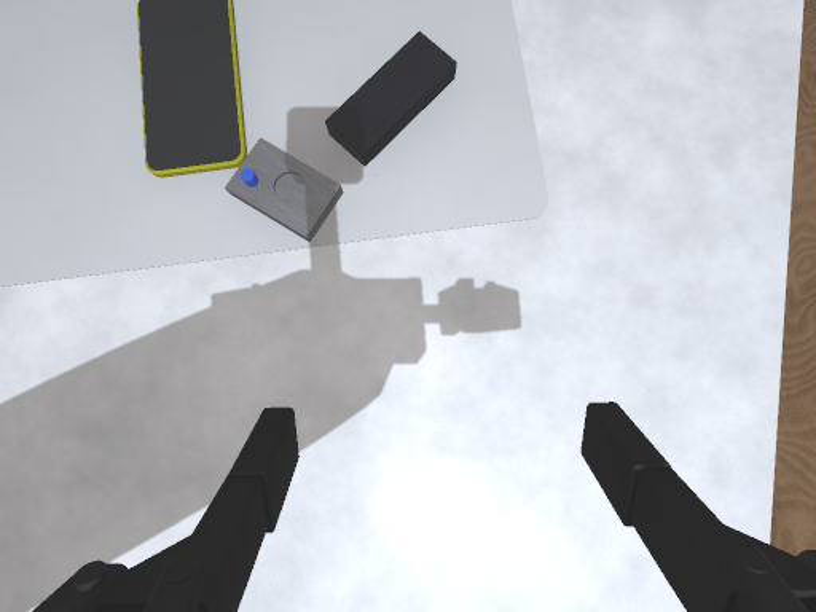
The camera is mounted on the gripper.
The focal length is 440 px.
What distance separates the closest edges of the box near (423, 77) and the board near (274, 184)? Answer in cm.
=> 2.4 cm
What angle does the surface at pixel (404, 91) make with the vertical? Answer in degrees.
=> 90 deg
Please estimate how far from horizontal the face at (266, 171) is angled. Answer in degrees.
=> 1 deg
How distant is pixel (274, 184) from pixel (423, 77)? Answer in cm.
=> 12.5 cm
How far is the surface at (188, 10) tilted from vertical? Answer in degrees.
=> 90 deg
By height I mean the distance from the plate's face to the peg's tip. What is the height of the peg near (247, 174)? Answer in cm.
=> 0.9 cm
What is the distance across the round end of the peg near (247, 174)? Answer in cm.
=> 0.9 cm
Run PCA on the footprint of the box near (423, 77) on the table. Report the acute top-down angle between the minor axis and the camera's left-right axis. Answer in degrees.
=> 45 deg
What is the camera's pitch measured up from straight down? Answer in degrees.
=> 9 deg
